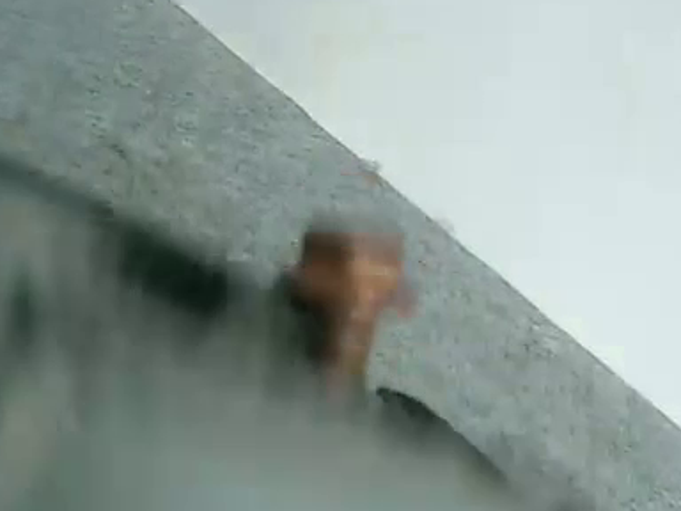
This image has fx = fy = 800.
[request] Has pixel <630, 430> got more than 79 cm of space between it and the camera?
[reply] no
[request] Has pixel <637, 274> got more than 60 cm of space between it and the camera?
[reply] no
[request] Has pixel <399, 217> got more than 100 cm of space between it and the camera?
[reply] no
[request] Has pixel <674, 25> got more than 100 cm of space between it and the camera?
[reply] no
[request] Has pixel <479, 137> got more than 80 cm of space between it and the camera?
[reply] no
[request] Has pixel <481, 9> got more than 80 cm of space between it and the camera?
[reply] no
